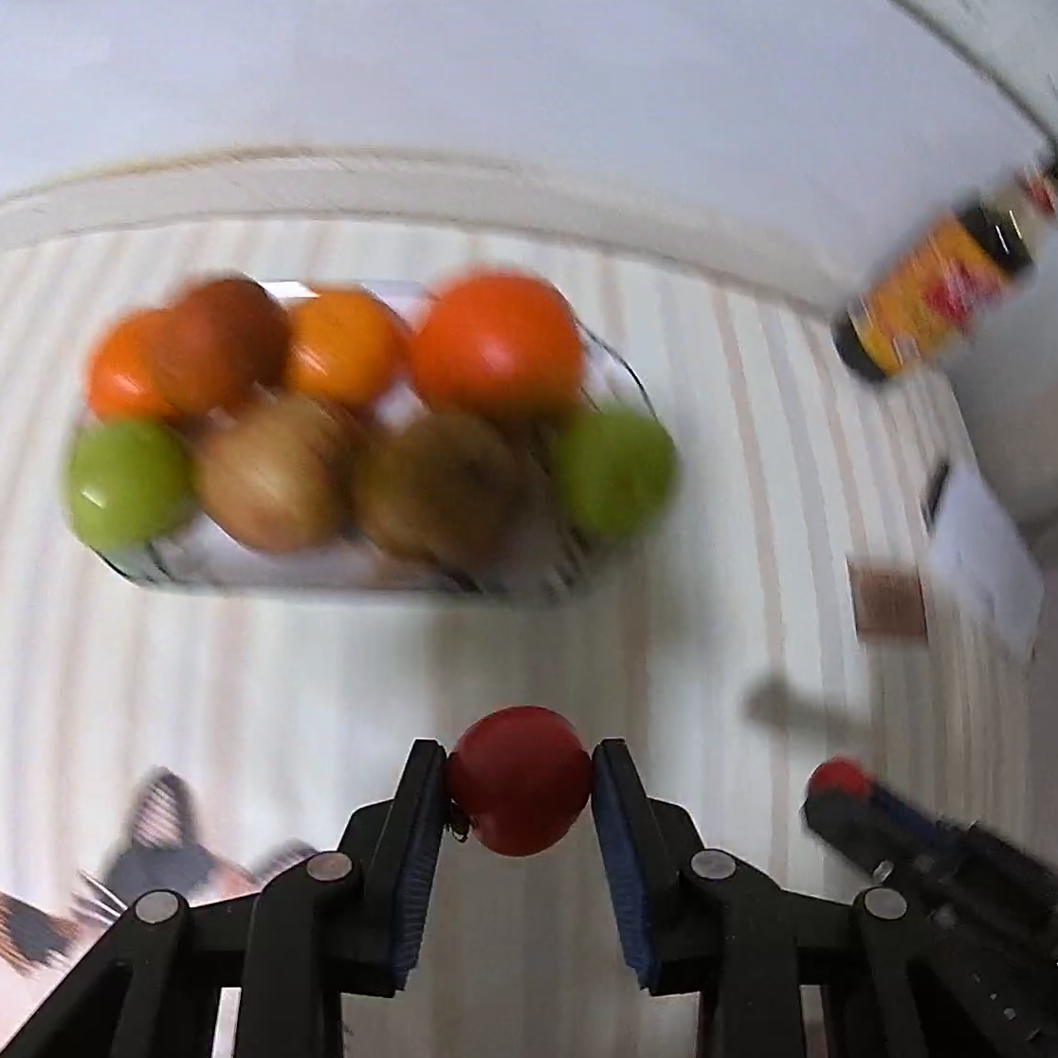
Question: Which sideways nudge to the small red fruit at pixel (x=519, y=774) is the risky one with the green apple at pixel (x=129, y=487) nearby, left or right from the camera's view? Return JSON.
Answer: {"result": "left"}

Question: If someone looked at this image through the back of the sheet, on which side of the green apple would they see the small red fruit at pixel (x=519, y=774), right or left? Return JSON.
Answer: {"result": "left"}

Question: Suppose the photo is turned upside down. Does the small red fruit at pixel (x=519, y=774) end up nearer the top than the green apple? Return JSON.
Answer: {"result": "yes"}

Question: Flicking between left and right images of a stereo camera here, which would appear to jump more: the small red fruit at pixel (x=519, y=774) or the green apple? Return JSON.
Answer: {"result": "the small red fruit"}

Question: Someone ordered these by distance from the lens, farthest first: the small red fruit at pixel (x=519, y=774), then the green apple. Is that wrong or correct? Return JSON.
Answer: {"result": "wrong"}

